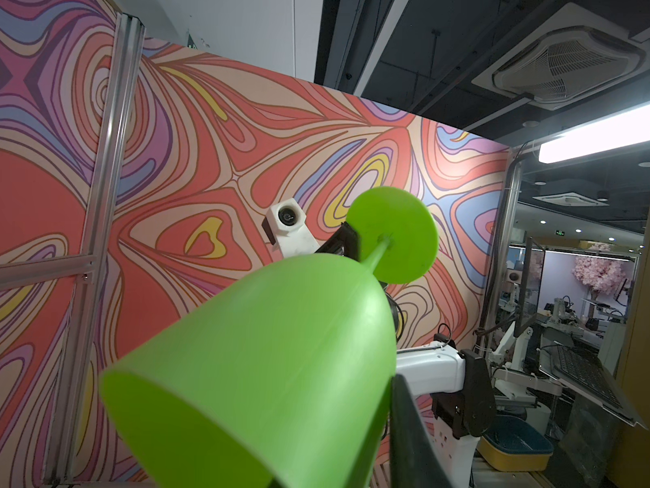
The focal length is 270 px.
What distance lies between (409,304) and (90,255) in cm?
76.5

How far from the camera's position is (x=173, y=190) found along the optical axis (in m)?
0.679

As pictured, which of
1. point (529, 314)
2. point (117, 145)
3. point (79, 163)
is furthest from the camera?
point (529, 314)

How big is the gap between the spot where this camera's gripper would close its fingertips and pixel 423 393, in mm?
331

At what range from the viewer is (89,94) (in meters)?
0.595

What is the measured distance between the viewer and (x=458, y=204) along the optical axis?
2.477 ft

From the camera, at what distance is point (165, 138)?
0.671 m

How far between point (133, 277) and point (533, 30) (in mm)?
2519

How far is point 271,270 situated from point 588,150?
0.769 metres

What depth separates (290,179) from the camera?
0.694 meters

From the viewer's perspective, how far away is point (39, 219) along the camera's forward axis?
1.787ft

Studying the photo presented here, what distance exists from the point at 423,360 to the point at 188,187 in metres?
0.617

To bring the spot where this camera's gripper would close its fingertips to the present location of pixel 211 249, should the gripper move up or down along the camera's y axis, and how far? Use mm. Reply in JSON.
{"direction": "up", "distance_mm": 38}

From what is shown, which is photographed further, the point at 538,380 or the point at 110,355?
the point at 538,380

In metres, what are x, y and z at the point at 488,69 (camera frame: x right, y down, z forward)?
(1.379, -1.370, 2.131)

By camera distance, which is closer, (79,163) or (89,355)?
(79,163)

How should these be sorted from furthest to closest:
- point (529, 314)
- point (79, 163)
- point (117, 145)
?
1. point (529, 314)
2. point (117, 145)
3. point (79, 163)

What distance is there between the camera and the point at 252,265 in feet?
2.305

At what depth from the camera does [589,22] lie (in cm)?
149.6

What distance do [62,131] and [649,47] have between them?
9.452 ft

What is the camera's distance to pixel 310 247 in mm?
302

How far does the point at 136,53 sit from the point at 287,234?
0.647m

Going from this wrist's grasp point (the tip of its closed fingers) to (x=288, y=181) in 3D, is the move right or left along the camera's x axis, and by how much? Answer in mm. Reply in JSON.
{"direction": "left", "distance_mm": 96}

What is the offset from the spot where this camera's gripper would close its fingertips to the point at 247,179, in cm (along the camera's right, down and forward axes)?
(-19.4, -19.6, 59.2)

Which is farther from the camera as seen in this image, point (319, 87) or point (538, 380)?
point (538, 380)

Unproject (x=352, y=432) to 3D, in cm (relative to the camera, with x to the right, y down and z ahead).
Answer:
(0.7, 4.6, 7.1)

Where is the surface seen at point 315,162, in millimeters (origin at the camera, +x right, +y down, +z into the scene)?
(-20, -193, 696)
